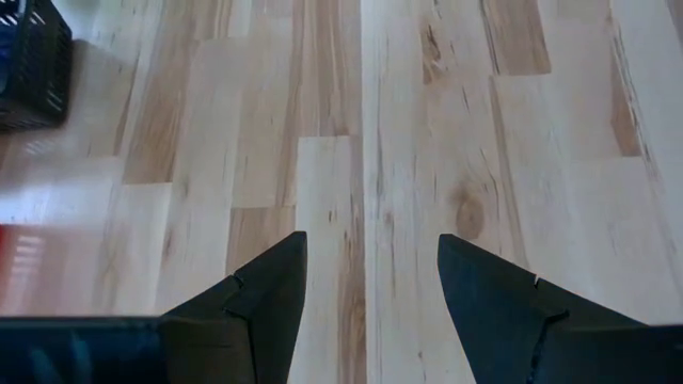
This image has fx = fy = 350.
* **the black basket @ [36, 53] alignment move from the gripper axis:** 22.5 centimeters to the left, then 6.7 centimeters up
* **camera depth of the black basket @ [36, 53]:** 23.9 centimeters
